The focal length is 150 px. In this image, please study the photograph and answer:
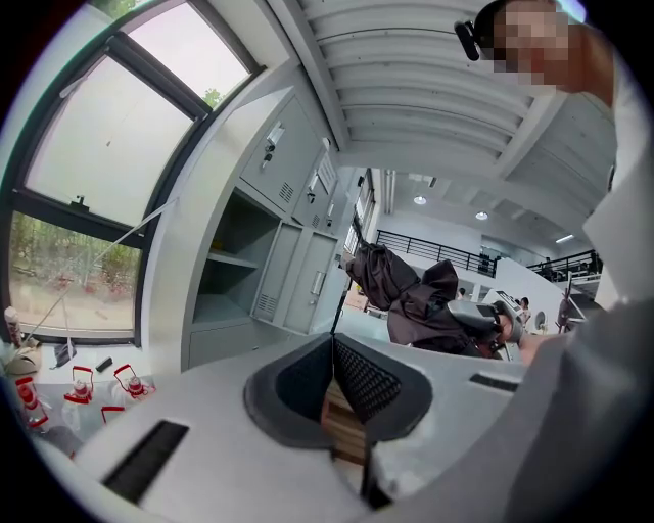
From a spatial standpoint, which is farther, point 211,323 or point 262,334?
point 262,334

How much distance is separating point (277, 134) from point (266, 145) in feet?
0.233

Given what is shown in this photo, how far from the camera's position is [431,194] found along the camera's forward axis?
4.979m

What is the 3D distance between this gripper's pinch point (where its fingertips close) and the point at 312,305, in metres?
0.492

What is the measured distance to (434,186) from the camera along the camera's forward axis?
454.4 centimetres

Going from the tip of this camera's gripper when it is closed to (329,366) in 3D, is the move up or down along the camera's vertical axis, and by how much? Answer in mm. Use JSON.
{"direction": "down", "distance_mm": 24}

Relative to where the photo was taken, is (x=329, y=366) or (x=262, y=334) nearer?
(x=329, y=366)

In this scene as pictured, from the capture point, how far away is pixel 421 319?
0.534 ft

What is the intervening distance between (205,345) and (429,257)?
23.629 ft

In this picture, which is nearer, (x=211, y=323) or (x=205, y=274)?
(x=211, y=323)

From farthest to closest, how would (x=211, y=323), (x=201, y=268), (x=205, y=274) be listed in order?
(x=205, y=274)
(x=211, y=323)
(x=201, y=268)

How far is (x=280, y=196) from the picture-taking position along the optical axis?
0.557m

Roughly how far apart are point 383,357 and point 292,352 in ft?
0.162

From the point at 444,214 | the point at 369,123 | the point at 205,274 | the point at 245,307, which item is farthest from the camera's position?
the point at 444,214

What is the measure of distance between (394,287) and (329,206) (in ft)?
2.790

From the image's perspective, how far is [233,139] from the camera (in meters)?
0.413

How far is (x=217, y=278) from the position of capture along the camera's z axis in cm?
69.5

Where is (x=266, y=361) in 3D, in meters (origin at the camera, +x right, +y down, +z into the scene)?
(-0.032, 0.052, 0.067)

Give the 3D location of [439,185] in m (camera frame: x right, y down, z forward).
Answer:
(3.818, -2.547, 4.366)

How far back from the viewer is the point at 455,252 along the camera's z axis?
5.497 meters

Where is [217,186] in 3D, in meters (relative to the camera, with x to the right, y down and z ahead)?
(-0.324, -0.209, 0.363)

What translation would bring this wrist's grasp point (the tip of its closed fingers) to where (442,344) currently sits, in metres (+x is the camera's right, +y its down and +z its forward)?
(0.129, 0.050, 0.037)

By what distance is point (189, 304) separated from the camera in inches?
12.80

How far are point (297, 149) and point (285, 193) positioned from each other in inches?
7.74

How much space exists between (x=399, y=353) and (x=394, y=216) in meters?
7.290

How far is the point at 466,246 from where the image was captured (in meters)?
5.289

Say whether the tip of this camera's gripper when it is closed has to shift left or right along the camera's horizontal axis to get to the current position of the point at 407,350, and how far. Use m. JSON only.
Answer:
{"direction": "right", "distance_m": 0.036}
